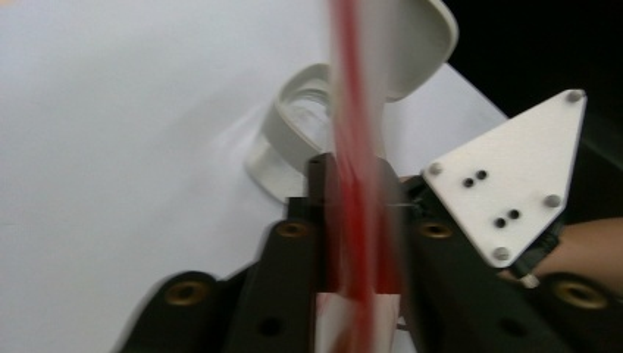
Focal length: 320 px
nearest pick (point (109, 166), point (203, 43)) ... Point (109, 166)
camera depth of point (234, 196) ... 28.6 cm
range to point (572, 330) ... 5.2 cm
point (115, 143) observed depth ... 26.4 cm
